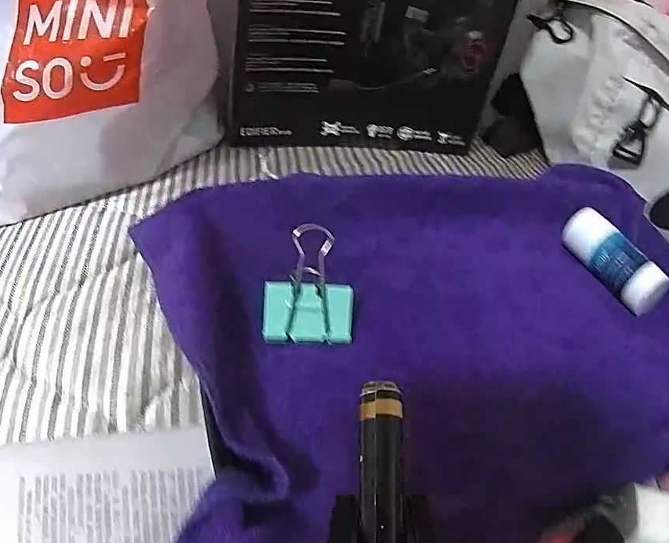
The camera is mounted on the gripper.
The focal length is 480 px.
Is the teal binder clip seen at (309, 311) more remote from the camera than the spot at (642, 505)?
Yep

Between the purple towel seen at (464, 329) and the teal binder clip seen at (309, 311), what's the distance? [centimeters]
Roughly 8.4 cm

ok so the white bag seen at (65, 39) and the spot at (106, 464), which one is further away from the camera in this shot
The white bag seen at (65, 39)

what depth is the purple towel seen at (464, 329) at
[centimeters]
Roughly 24.8 cm

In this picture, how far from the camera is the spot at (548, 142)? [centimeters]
Roughly 41.4 cm

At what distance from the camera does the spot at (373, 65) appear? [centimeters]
Roughly 35.3 cm

